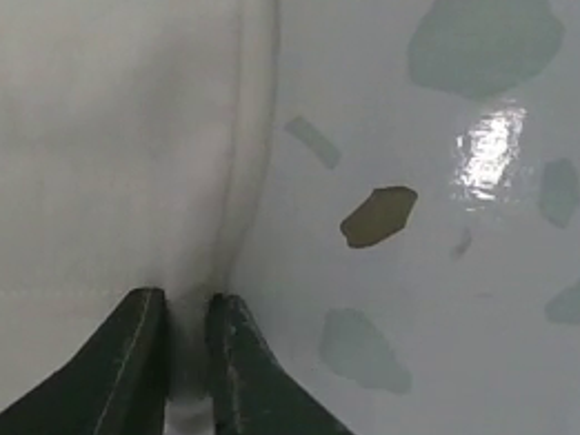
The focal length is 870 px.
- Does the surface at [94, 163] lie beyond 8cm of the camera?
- Yes.
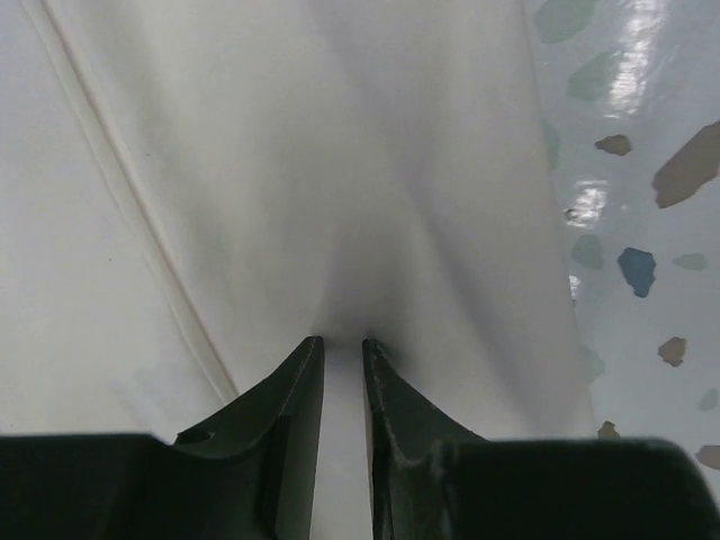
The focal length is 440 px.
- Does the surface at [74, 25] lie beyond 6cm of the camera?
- Yes.
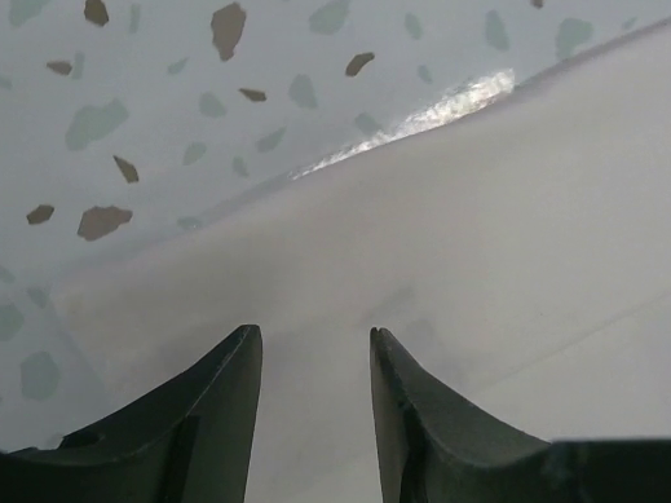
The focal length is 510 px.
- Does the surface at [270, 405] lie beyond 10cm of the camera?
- Yes.
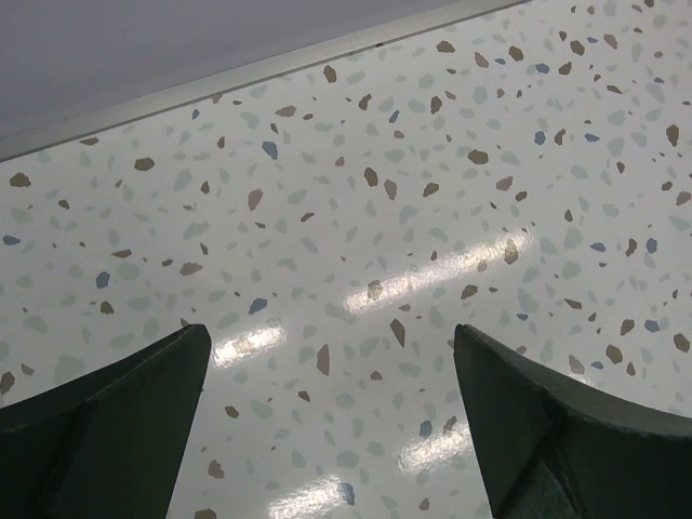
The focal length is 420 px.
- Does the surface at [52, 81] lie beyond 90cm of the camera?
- No.
